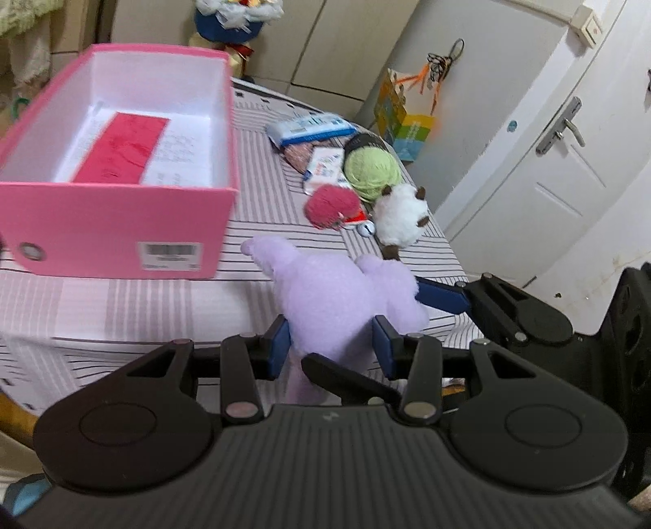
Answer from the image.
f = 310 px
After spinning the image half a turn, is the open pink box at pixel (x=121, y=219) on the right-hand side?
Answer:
yes
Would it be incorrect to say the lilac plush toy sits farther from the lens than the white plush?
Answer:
yes
